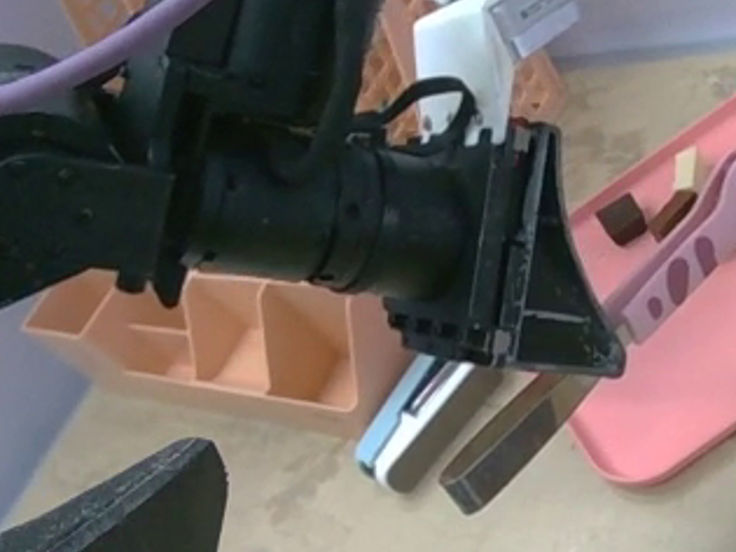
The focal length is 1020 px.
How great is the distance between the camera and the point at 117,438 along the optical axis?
82.8cm

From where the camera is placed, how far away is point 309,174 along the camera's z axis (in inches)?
14.09

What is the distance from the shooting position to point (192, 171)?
34.5cm

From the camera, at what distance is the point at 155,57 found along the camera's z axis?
0.33 meters

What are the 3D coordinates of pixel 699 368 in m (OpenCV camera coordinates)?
(0.188, 0.052, 0.553)

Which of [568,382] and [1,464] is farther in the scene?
[1,464]

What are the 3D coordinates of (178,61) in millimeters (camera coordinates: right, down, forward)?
(-56, -65, 329)

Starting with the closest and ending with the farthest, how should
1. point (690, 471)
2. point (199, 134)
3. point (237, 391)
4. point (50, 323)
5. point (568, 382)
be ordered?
point (199, 134) < point (568, 382) < point (690, 471) < point (237, 391) < point (50, 323)

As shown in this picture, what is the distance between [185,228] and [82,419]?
56.1 cm

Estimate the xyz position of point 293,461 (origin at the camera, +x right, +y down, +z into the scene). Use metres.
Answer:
(-0.049, 0.126, 0.695)

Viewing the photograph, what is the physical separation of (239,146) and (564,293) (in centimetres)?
14.9

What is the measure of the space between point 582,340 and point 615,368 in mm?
26

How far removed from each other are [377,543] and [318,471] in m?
0.08

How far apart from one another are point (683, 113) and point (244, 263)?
441mm

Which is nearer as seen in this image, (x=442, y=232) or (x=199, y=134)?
(x=199, y=134)

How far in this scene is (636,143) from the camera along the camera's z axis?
708 millimetres

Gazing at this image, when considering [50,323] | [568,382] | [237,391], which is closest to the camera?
[568,382]

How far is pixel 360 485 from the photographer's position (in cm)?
64.7

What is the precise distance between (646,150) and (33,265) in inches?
18.76

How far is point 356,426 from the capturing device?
652 mm

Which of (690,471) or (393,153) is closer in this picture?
(393,153)

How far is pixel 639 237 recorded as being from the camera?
2.109 ft

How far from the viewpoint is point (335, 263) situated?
375mm
